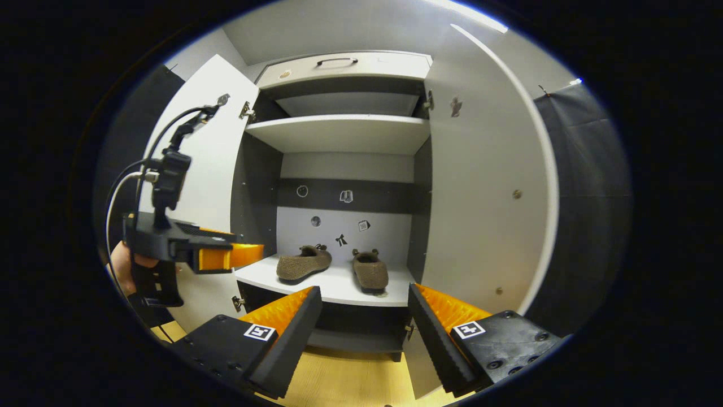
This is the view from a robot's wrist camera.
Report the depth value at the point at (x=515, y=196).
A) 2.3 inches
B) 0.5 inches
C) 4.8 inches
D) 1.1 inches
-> C
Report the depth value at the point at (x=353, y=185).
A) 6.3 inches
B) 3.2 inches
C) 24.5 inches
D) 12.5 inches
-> C
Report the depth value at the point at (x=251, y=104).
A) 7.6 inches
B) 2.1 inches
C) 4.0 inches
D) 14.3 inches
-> D
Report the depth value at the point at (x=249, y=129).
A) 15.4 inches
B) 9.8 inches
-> A
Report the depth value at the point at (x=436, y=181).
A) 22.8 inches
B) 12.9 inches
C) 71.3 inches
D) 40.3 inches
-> B
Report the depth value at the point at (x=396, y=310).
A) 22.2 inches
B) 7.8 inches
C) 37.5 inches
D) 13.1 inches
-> A
